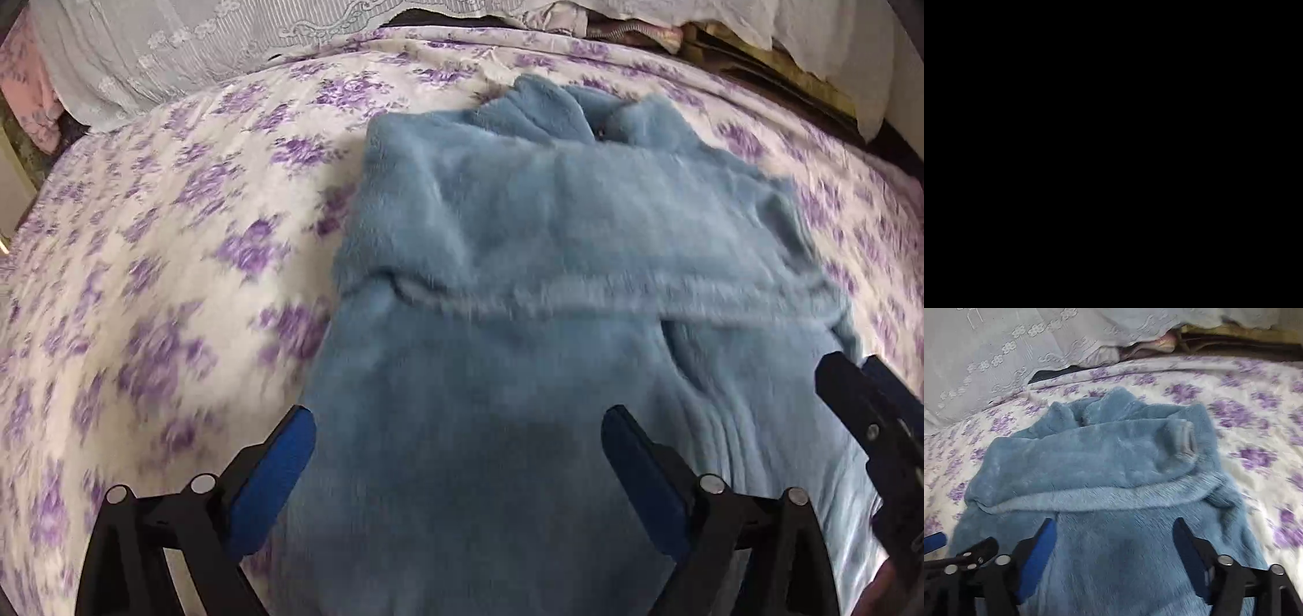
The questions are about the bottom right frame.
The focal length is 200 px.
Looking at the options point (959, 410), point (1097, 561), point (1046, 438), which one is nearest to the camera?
point (1097, 561)

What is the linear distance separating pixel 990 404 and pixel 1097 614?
0.711 meters

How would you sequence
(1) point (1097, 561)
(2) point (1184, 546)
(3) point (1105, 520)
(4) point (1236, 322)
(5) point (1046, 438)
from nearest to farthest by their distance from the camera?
1. (2) point (1184, 546)
2. (1) point (1097, 561)
3. (3) point (1105, 520)
4. (5) point (1046, 438)
5. (4) point (1236, 322)

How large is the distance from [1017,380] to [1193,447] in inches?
23.80

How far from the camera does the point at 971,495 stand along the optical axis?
0.704 feet

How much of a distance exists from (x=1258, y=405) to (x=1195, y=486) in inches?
8.86

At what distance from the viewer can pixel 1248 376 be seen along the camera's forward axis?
10.81 inches

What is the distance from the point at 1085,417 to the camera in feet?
0.979

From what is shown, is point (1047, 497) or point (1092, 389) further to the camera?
point (1092, 389)

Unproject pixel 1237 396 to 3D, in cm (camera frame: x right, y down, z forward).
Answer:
(20.4, -11.0, 26.6)

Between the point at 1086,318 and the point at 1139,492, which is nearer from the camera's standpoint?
the point at 1139,492

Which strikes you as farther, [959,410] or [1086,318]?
[959,410]

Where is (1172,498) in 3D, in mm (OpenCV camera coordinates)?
(51, 31, 162)

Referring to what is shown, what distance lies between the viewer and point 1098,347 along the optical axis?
1.599 feet

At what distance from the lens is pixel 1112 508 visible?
0.174 meters

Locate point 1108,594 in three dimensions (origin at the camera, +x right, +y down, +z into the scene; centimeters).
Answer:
(-0.4, 9.2, 11.5)

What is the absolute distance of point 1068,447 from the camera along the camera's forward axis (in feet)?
0.775

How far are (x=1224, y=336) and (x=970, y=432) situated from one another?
0.749 meters

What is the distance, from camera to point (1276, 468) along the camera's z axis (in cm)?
16.7

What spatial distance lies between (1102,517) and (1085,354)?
48.7 centimetres

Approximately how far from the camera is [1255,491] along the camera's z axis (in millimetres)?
158

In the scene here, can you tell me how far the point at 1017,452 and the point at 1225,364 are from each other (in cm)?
38.0

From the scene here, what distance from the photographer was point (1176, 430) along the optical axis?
0.679ft
